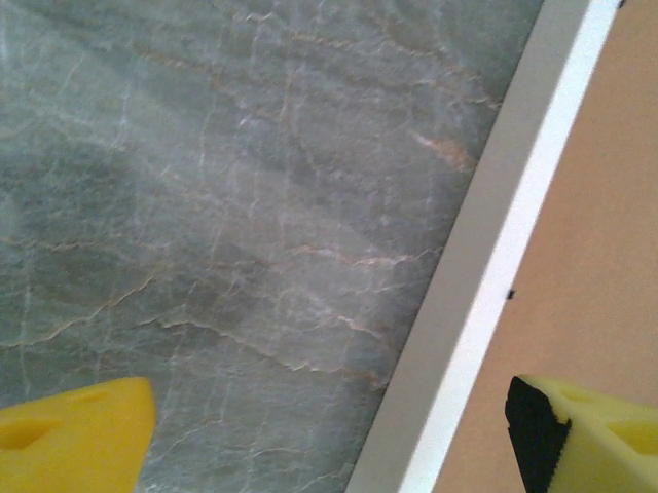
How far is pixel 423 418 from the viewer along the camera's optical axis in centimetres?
15.3

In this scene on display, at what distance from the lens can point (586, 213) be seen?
205mm

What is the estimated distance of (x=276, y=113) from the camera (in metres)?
0.13

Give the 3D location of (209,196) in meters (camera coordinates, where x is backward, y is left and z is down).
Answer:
(-0.124, 0.035, -0.016)

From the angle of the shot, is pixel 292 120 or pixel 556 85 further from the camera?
pixel 556 85

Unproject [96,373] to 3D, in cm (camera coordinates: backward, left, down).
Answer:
(-11.4, 6.5, 3.6)

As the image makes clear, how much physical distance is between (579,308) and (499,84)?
124 millimetres

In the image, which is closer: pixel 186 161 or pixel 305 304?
pixel 186 161

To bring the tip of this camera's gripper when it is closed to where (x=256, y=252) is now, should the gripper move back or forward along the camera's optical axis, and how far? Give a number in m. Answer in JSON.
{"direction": "forward", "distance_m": 0.041}

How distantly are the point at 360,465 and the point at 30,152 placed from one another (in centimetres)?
16.0

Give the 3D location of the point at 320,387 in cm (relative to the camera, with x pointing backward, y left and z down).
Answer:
(-15.4, 0.1, 5.4)

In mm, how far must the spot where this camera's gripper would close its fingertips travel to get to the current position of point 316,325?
57

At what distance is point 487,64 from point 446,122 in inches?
1.44

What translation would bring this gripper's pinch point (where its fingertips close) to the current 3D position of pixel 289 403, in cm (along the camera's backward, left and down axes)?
(-5.5, 1.4, 2.3)

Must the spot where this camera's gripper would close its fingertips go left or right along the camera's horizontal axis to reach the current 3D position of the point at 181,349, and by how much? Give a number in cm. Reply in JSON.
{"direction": "left", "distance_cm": 4.6}

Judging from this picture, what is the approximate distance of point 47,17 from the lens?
0.324 ft

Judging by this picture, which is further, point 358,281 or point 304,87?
point 358,281

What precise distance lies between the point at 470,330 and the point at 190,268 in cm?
10.7

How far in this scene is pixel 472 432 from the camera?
0.632 ft

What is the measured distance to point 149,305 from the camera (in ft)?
0.39

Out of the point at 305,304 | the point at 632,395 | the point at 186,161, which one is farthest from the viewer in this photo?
the point at 632,395

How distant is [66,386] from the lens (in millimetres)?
111

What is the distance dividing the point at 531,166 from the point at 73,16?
0.532 ft

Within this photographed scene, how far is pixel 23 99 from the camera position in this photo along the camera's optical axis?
0.322ft

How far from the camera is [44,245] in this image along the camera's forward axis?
0.10m

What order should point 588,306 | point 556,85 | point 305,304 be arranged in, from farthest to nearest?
1. point 588,306
2. point 556,85
3. point 305,304

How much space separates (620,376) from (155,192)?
27.9 cm
